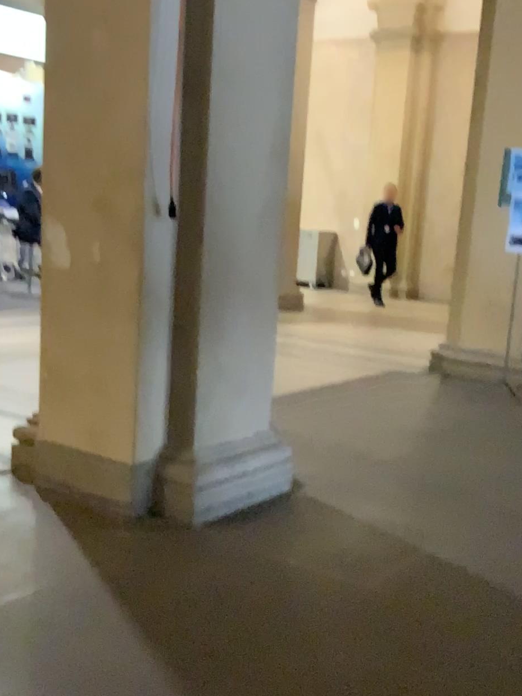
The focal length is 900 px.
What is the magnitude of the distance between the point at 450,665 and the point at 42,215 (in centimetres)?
241

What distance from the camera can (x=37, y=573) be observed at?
120 inches

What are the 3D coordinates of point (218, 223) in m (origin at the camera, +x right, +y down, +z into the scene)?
(-0.17, -0.50, 3.67)

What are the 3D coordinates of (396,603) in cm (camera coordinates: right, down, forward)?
(45, 84, 295)

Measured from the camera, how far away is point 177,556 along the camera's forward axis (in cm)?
326

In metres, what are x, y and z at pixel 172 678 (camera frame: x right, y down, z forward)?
(-0.24, 0.89, 2.40)

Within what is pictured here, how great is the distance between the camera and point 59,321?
3.79m

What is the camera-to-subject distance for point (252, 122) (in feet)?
12.0

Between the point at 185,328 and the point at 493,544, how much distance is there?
150 cm

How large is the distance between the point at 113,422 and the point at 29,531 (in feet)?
1.73

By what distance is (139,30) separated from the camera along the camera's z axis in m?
3.45

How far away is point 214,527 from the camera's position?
11.8ft

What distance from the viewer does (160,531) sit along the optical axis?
3513 mm

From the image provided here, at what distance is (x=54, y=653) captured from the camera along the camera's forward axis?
250 cm

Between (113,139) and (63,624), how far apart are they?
1.83 m

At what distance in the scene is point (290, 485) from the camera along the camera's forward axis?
4.16m
